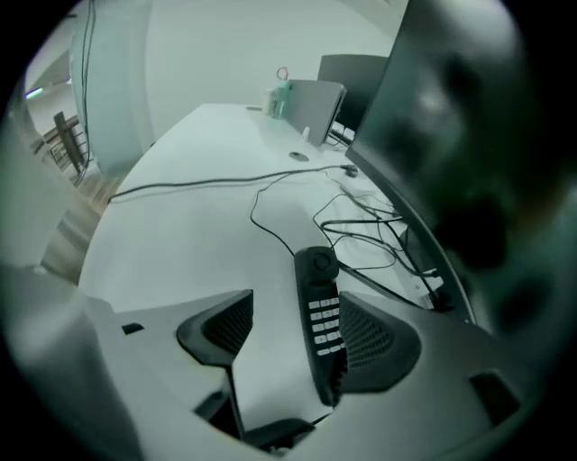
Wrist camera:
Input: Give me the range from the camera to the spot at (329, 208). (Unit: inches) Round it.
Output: 11
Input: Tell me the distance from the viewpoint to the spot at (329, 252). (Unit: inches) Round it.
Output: 7
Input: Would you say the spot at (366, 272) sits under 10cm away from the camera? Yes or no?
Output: No
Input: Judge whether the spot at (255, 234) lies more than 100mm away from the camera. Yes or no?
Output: Yes
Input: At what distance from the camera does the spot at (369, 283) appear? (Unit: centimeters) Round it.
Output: 19
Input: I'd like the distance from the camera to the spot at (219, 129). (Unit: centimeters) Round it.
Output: 46
